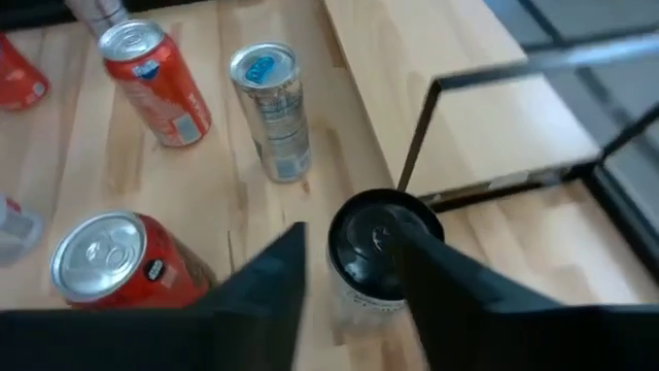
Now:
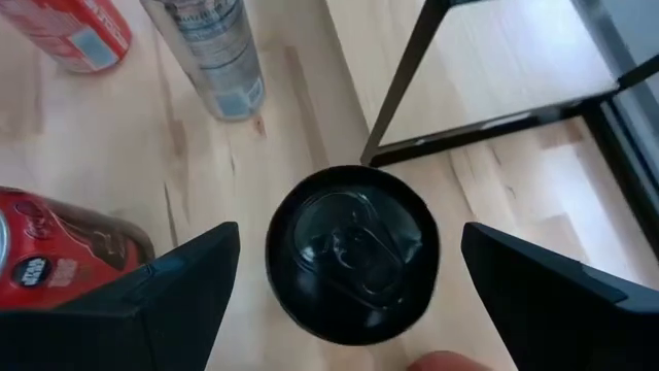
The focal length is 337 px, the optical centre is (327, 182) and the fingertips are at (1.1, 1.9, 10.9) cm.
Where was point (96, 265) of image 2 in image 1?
[186, 277]
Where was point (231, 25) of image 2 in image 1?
[293, 110]
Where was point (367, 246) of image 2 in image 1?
[394, 239]
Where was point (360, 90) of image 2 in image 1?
[387, 155]
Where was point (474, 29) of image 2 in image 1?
[474, 109]
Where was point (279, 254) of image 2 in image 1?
[338, 243]
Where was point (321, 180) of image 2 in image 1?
[363, 200]
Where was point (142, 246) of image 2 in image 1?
[209, 277]
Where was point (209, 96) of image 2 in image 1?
[270, 160]
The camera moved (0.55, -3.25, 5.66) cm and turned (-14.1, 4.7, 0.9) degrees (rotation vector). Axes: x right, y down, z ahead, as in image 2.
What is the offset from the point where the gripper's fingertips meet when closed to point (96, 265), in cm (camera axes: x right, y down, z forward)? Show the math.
Match in image 1: (186, 277)
Lens distortion: small
With the camera's turn undone = (186, 277) rotated by (14.1, -4.7, -0.9) degrees = (159, 196)
Disparity in y = 196 - 265 = -69 px
Pixels from centre = 196 - 182 = 14 px
Depth = (focal length * move down - pixels from centre * move ahead) / disparity = (337 * (-3.25) - 14 * 5.66) / (-69) = (-1095.25 - 79.24) / (-69) = -1174.49 / (-69) = 17.0 cm
Right of the camera ~ -11.8 cm
Down from the camera ~ 4.3 cm
From the fingertips = (right, down, depth) - fingertips = (-11.8, 4.3, 17.0) - (1.1, 1.9, 10.9) = (-12.9, 2.4, 6.1) cm
Would the fingertips close on that exact spot? no
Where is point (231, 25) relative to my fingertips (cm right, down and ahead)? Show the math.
Match in image 1: (293, 110)
Lens distortion: small, but the shift is too small to rely on once the turn is undone
Depth by eye ~ 18.9 cm
Right of the camera = (x - centre x) * depth / focal length = (231 - 327) * 18.9 / 337 = -5.4 cm
Down from the camera = (y - centre y) * depth / focal length = (25 - 182) * 18.9 / 337 = -8.8 cm
From the fingertips = (right, down, depth) - fingertips = (-5.4, -8.8, 18.9) - (1.1, 1.9, 10.9) = (-6.5, -10.7, 8.0) cm
Would the fingertips close on that exact spot? no
